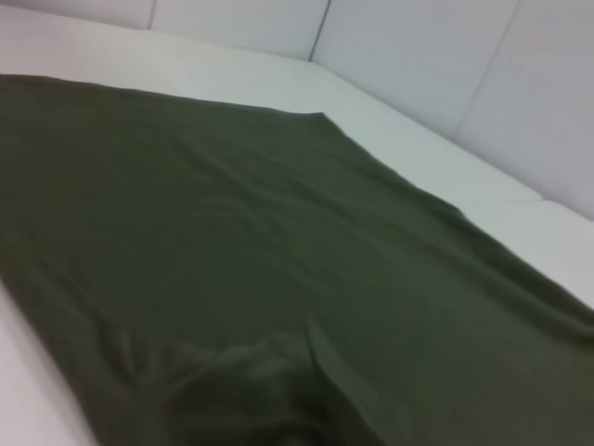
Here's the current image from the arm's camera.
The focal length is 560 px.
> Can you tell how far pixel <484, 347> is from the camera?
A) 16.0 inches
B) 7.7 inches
A
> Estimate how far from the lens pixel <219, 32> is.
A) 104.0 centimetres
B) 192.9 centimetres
A
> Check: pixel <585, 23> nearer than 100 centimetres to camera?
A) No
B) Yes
B
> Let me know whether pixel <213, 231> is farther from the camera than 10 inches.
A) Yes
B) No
A
